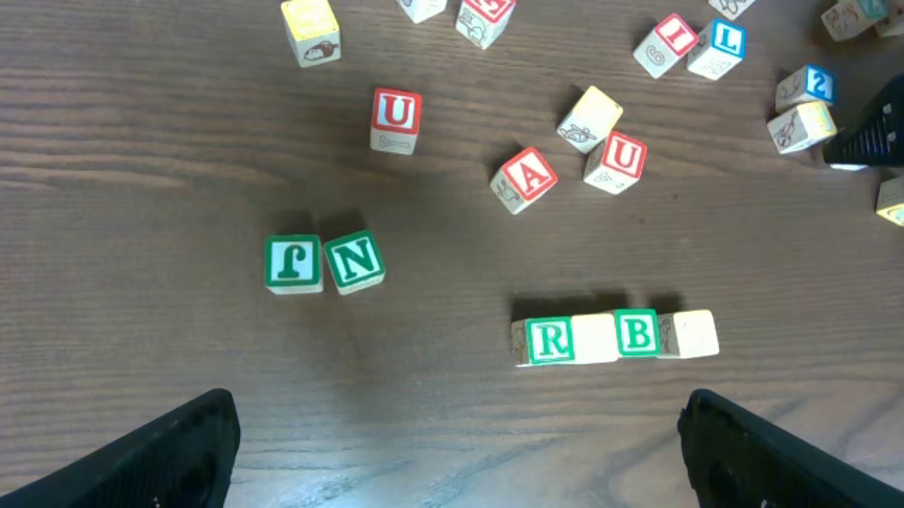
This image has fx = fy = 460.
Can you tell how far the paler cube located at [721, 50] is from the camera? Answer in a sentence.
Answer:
The distance from the camera to the paler cube located at [721, 50] is 0.363 metres.
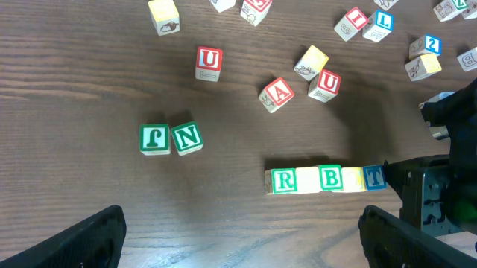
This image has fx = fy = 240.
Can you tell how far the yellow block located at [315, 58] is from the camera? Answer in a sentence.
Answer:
The distance from the camera to the yellow block located at [315, 58] is 0.322 metres.
